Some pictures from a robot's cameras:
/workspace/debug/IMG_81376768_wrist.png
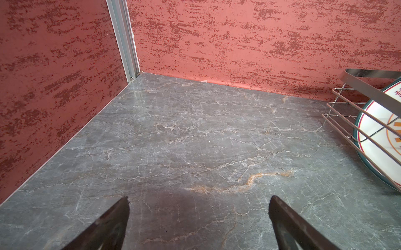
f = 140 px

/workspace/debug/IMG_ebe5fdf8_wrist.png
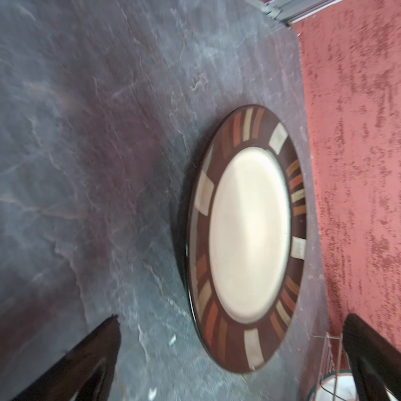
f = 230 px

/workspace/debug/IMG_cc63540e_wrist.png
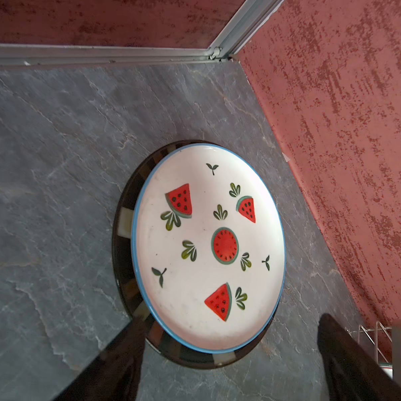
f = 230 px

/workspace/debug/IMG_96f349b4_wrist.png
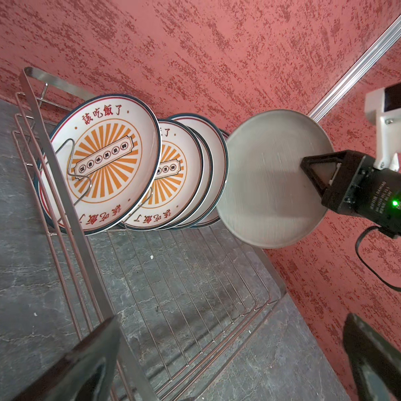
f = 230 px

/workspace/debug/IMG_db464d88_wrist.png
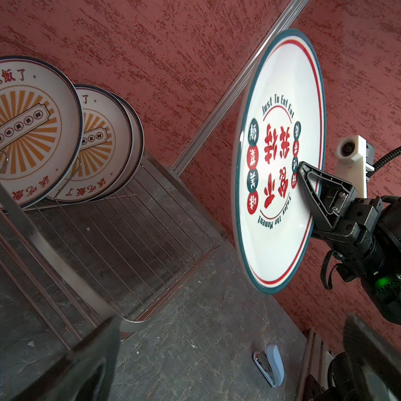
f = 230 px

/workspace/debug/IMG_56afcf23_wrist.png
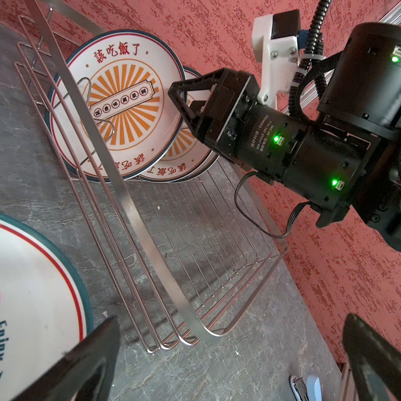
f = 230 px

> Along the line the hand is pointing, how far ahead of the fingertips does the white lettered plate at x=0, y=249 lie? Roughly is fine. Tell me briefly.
Looks like 8 cm.
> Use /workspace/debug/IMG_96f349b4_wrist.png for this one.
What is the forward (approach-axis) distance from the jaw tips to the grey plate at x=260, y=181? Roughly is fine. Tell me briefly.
Estimated 28 cm.
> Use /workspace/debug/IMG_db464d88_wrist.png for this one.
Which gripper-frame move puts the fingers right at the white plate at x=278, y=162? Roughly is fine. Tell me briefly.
Should be 5 cm right, 2 cm up and 14 cm forward.
